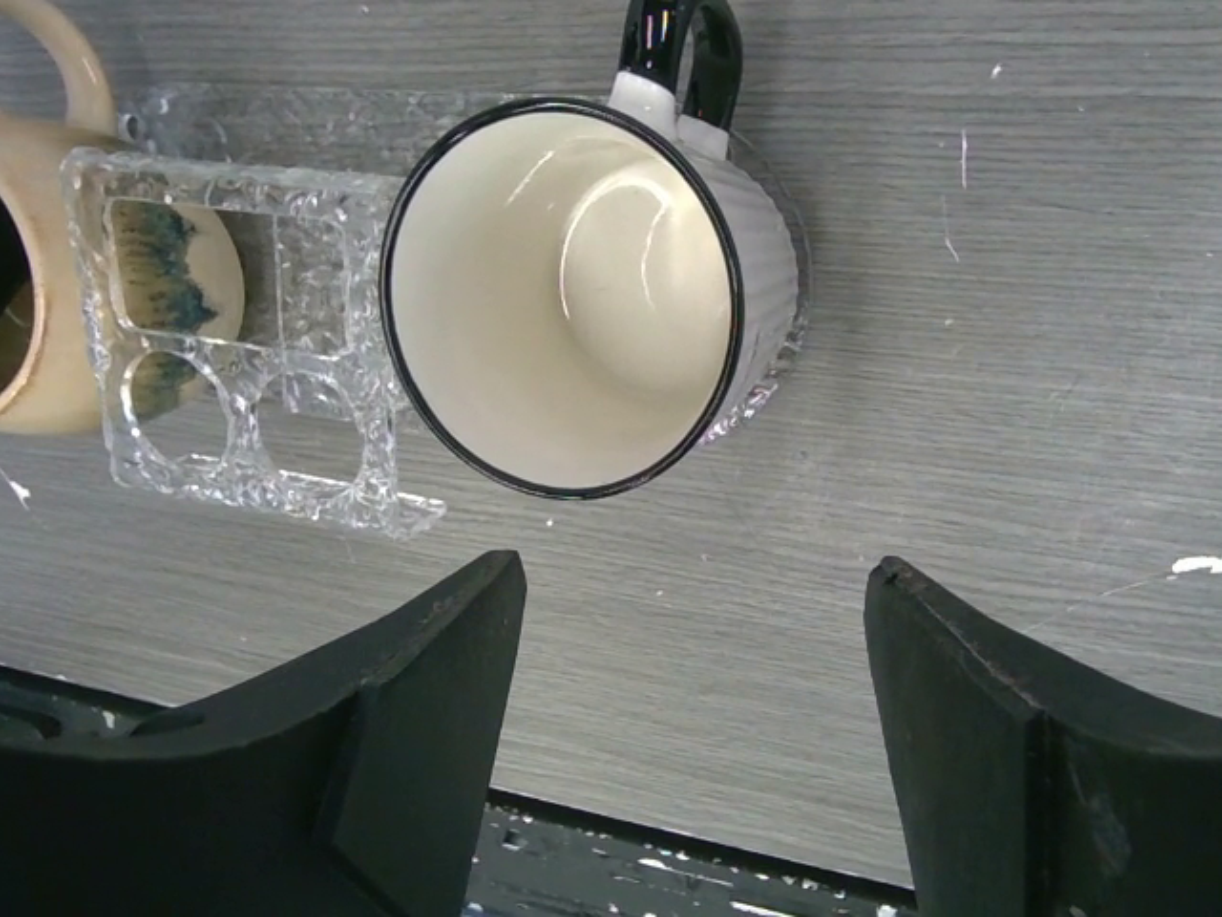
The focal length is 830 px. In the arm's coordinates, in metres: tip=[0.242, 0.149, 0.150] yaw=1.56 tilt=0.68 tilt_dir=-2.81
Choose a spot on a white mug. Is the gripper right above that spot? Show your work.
White mug: at (592, 262)
Going straight down, the gripper lands at: (803, 427)
Gap right in the image: about -0.068 m
Gap up in the image: about 0.055 m
Image right, in the arm's axes = (cos(yaw), sin(yaw)) = (cos(1.56), sin(1.56)) = (0.011, 1.000)
Image up, in the arm's axes = (-sin(yaw), cos(yaw)) = (-1.000, 0.011)
Move = gap right * image right + gap up * image up = -0.068 * (0.011, 1.000) + 0.055 * (-1.000, 0.011) = (-0.056, -0.067) m
Target = tip + move = (0.242, 0.149) + (-0.056, -0.067) = (0.186, 0.082) m
Length of the move = sqrt((-0.056)^2 + (-0.067)^2) = 0.087 m
Lined up (within 0.02 m)? 0.087 >= 0.02, so no
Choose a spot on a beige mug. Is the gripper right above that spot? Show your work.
Beige mug: at (20, 390)
Going straight down, the gripper lands at: (803, 427)
Gap right in the image: about -0.207 m
Gap up in the image: about 0.021 m
Image right, in the arm's axes = (cos(yaw), sin(yaw)) = (cos(1.56), sin(1.56)) = (0.011, 1.000)
Image up, in the arm's axes = (-sin(yaw), cos(yaw)) = (-1.000, 0.011)
Move = gap right * image right + gap up * image up = -0.207 * (0.011, 1.000) + 0.021 * (-1.000, 0.011) = (-0.023, -0.207) m
Target = tip + move = (0.242, 0.149) + (-0.023, -0.207) = (0.219, -0.058) m
Length of the move = sqrt((-0.023)^2 + (-0.207)^2) = 0.208 m
Lined up (within 0.02 m)? 0.208 >= 0.02, so no
